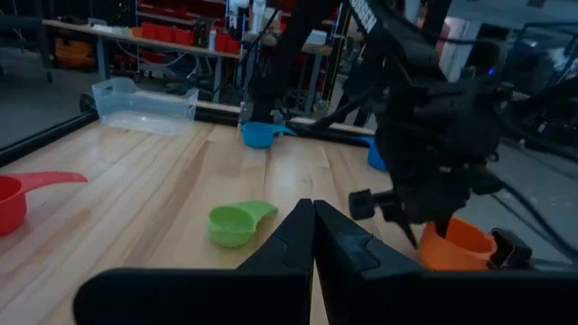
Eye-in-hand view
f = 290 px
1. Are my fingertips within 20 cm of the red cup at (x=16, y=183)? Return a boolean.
False
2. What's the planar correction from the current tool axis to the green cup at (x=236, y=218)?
Shift 8.3 cm to the left and 14.1 cm down.
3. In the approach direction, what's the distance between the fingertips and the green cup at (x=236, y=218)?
It's 24.1 cm.
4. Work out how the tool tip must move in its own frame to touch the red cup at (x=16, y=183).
In the end effector's own frame, reaching the red cup at (x=16, y=183) takes a move of 32.9 cm to the left, 7.9 cm down and 21.0 cm forward.
